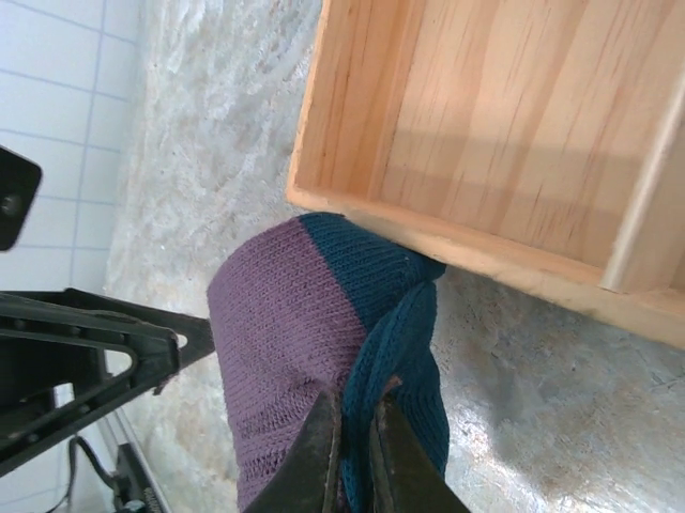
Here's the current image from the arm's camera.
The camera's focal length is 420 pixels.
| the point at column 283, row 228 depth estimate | 0.112m |
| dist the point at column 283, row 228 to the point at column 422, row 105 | 0.091m |
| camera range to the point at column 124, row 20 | 0.505m |
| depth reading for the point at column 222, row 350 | 0.117m |
